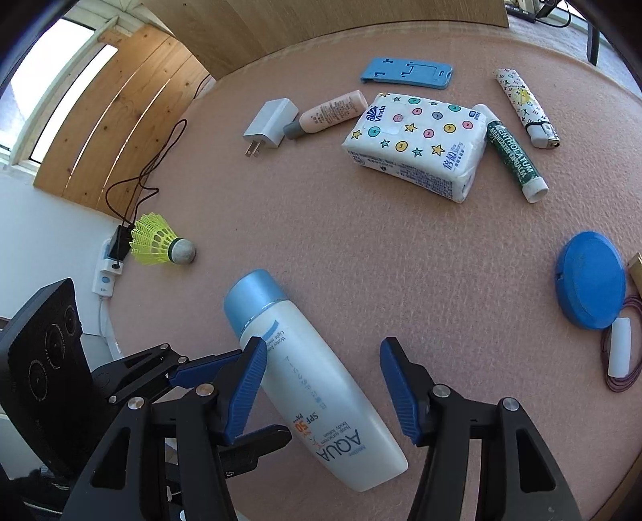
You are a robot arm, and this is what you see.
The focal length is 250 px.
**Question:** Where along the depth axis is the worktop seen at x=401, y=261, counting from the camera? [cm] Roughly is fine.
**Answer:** 13

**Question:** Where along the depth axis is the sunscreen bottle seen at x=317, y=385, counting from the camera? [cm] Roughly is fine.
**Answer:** 11

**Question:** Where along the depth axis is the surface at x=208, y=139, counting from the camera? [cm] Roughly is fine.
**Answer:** 29

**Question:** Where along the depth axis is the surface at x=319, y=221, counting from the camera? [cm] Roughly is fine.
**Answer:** 16

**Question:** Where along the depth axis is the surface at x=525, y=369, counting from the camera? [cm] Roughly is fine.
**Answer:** 8

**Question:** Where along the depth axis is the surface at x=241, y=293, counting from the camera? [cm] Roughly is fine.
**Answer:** 14

